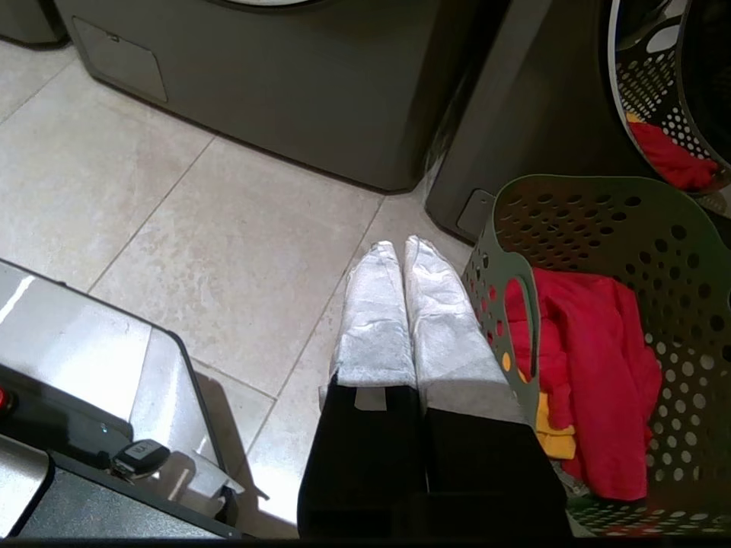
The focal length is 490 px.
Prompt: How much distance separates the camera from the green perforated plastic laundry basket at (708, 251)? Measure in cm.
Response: roughly 57.0 centimeters

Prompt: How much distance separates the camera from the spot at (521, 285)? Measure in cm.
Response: roughly 46.9 centimeters

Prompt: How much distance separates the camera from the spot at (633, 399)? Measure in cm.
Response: roughly 62.1 centimeters

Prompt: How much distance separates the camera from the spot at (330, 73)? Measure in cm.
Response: roughly 68.5 centimeters

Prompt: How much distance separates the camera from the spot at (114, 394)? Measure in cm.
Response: roughly 45.6 centimeters

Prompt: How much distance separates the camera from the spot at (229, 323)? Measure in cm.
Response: roughly 74.5 centimeters

